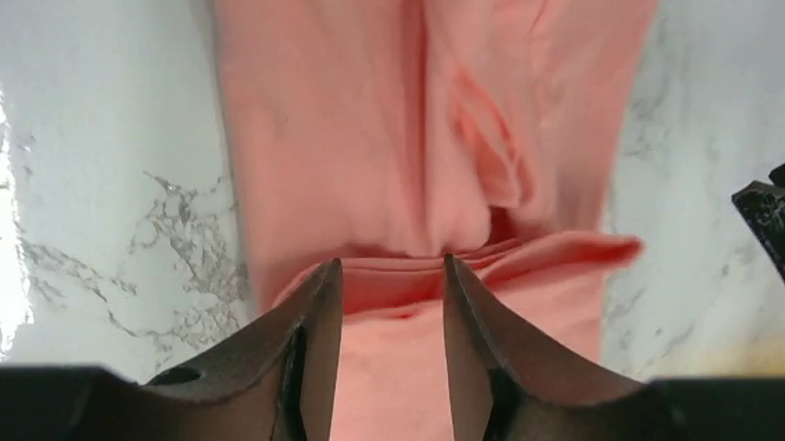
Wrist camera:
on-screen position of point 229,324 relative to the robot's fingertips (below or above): below
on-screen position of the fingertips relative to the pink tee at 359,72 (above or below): below
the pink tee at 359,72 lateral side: left
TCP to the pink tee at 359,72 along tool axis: 12.0 cm
